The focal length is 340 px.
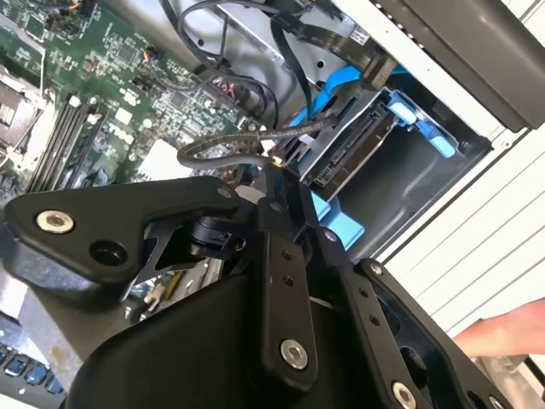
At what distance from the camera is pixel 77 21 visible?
29.7 centimetres

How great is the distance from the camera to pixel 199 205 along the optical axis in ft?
0.332

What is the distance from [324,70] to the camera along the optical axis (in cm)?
23.3

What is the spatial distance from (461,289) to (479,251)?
2.31 inches

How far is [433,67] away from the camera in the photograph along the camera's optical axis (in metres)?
0.164

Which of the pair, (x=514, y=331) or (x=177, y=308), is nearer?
(x=177, y=308)

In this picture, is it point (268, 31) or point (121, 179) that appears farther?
point (121, 179)

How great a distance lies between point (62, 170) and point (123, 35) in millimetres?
146

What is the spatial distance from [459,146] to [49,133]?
0.363m

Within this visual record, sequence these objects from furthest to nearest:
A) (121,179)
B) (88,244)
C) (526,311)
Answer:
(526,311) > (121,179) > (88,244)

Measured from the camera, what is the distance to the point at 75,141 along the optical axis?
1.050ft

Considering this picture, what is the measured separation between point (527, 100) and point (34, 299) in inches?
8.46

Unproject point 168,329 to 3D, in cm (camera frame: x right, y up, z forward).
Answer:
(-2.0, -2.5, 6.6)

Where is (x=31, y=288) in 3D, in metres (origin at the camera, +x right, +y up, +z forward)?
(-0.046, -0.016, 0.064)

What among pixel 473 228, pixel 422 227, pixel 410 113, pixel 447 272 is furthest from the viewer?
pixel 447 272

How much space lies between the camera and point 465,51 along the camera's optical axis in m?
0.160

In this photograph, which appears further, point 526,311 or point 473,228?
point 526,311

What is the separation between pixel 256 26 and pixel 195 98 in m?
0.117

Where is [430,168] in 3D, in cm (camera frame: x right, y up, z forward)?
(10.8, 2.4, 22.8)

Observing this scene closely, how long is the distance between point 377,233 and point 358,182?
78 millimetres

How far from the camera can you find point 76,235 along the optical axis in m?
0.069

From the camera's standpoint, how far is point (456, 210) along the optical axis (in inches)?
14.78

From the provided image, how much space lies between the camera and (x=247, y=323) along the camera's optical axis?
77 mm
